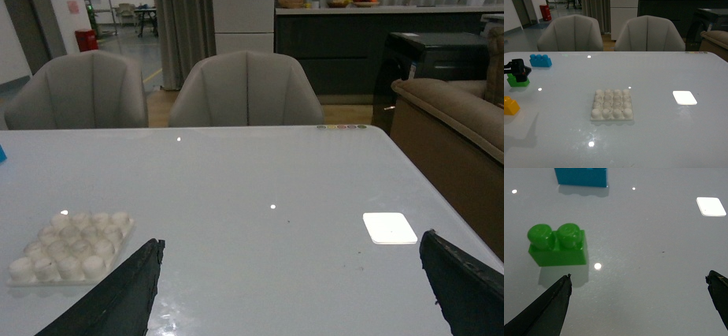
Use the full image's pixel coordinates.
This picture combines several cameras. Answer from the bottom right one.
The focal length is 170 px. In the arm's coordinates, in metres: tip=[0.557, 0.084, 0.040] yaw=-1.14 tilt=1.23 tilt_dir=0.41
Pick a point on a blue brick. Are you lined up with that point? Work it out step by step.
Blue brick: at (580, 169)
Going straight down, the gripper lands at: (617, 323)
Gap right in the picture: about -0.076 m
Gap up in the picture: about 0.243 m
Picture right, in the arm's axes = (cos(yaw), sin(yaw)) = (cos(-1.14), sin(-1.14)) = (0.418, -0.909)
Picture up, in the arm's axes = (-sin(yaw), cos(yaw)) = (0.909, 0.418)
Move = gap right * picture right + gap up * picture up = -0.076 * (0.418, -0.909) + 0.243 * (0.909, 0.418) = (0.189, 0.171) m
Target = tip + move = (0.557, 0.084) + (0.189, 0.171) = (0.746, 0.255) m
Length of the move = sqrt(0.189^2 + 0.171^2) = 0.255 m
Lined up (within 0.02 m)? 0.255 >= 0.02, so no
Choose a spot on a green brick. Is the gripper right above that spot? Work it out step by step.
Green brick: at (558, 244)
Going straight down, the gripper lands at: (617, 323)
Gap right in the picture: about -0.075 m
Gap up in the picture: about 0.071 m
Picture right, in the arm's axes = (cos(yaw), sin(yaw)) = (cos(-1.14), sin(-1.14)) = (0.418, -0.909)
Picture up, in the arm's axes = (-sin(yaw), cos(yaw)) = (0.909, 0.418)
Move = gap right * picture right + gap up * picture up = -0.075 * (0.418, -0.909) + 0.071 * (0.909, 0.418) = (0.033, 0.098) m
Target = tip + move = (0.557, 0.084) + (0.033, 0.098) = (0.590, 0.182) m
Length of the move = sqrt(0.033^2 + 0.098^2) = 0.103 m
Lined up (within 0.02 m)? 0.103 >= 0.02, so no
